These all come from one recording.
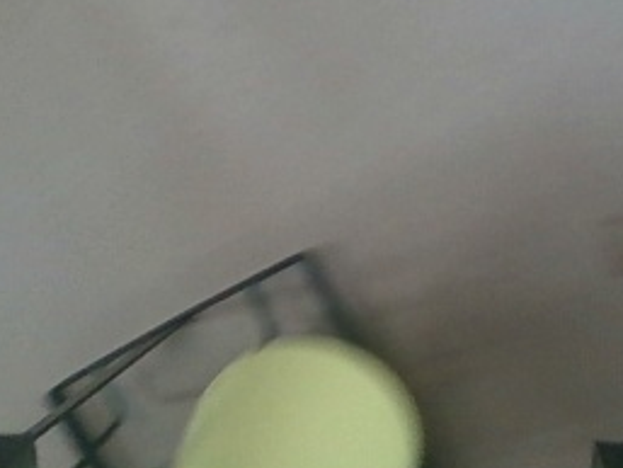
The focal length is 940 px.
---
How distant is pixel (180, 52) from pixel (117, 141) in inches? 1.8
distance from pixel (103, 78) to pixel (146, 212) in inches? 2.3
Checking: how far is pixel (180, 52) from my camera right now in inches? 14.9
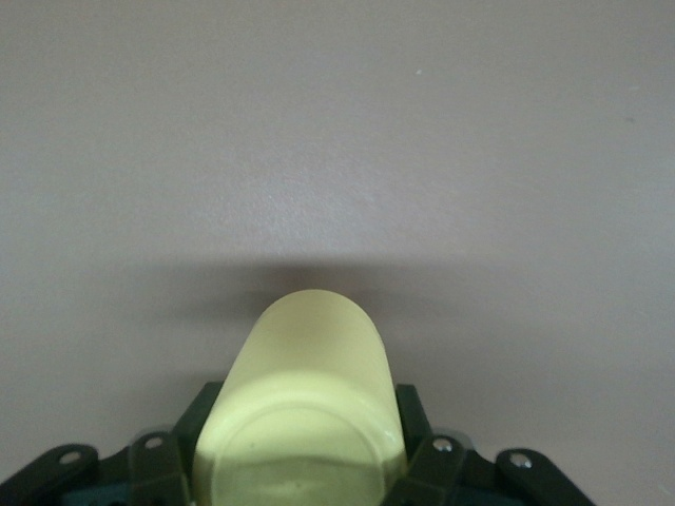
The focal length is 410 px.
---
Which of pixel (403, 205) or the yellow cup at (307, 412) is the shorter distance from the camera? yellow cup at (307, 412)
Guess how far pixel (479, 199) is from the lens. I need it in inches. 8.3
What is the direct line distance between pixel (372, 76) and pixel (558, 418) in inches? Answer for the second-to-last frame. 6.0
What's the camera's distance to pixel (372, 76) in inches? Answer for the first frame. 14.2
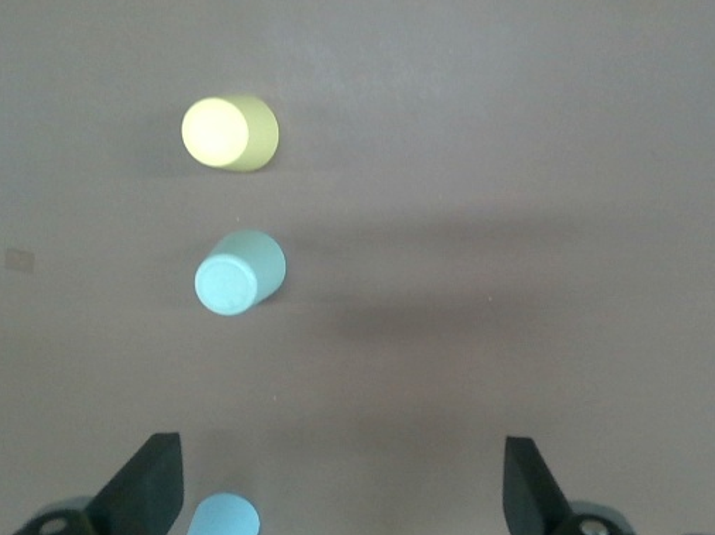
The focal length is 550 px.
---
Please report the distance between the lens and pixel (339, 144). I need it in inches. 21.2
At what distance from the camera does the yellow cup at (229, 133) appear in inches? 18.1
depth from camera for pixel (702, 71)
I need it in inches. 19.6
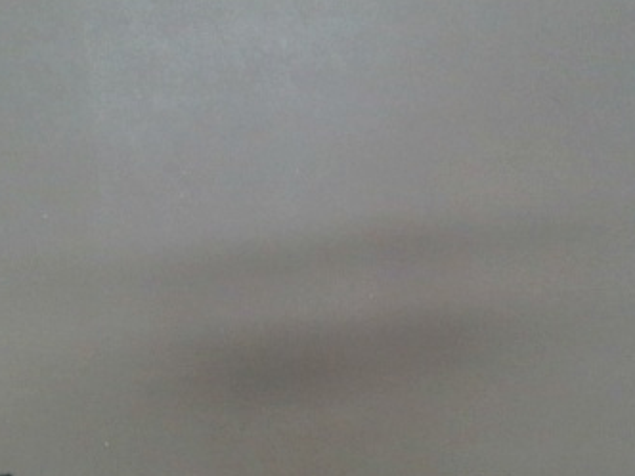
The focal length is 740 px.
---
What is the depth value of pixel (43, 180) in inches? 23.0
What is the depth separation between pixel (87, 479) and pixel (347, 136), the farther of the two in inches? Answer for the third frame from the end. 4.1
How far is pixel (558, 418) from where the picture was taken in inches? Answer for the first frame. 14.5
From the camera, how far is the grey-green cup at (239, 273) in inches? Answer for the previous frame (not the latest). 19.1
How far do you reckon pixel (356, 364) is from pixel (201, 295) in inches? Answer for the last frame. 5.5
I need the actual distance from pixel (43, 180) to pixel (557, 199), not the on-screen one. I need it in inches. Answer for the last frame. 16.4
